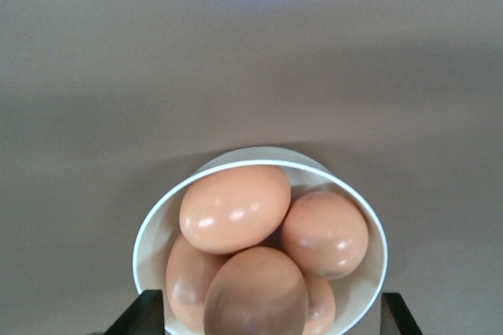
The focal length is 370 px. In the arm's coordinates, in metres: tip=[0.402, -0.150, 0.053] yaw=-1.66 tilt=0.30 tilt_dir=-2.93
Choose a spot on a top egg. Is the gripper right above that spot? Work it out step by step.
Top egg: at (255, 309)
Going straight down, the gripper lands at: (275, 300)
Gap right in the image ≈ -0.008 m
Gap up in the image ≈ 0.013 m (as if seen from straight overhead; perspective puts the point's pixel below the landing spot)
Image right, in the arm's axes = (cos(yaw), sin(yaw)) = (cos(-1.66), sin(-1.66)) = (-0.089, -0.996)
Image up, in the arm's axes = (-sin(yaw), cos(yaw)) = (0.996, -0.089)
Move = gap right * image right + gap up * image up = -0.008 * (-0.089, -0.996) + 0.013 * (0.996, -0.089) = (0.014, 0.007) m
Goal = tip + move = (0.402, -0.150) + (0.014, 0.007) = (0.416, -0.143) m
Distance to move = sqrt(0.014^2 + 0.007^2) = 0.016 m
Lined up (within 0.02 m)? 0.016 < 0.02, so yes
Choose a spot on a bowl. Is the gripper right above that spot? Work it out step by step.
Bowl: at (369, 221)
Going straight down, the gripper lands at: (275, 300)
Gap right in the image ≈ 0.046 m
Gap up in the image ≈ 0.026 m
Image right, in the arm's axes = (cos(yaw), sin(yaw)) = (cos(-1.66), sin(-1.66)) = (-0.089, -0.996)
Image up, in the arm's axes = (-sin(yaw), cos(yaw)) = (0.996, -0.089)
Move = gap right * image right + gap up * image up = 0.046 * (-0.089, -0.996) + 0.026 * (0.996, -0.089) = (0.022, -0.048) m
Goal = tip + move = (0.402, -0.150) + (0.022, -0.048) = (0.424, -0.198) m
Distance to move = sqrt(0.022^2 + (-0.048)^2) = 0.053 m
Lined up (within 0.02 m)? 0.053 >= 0.02, so no
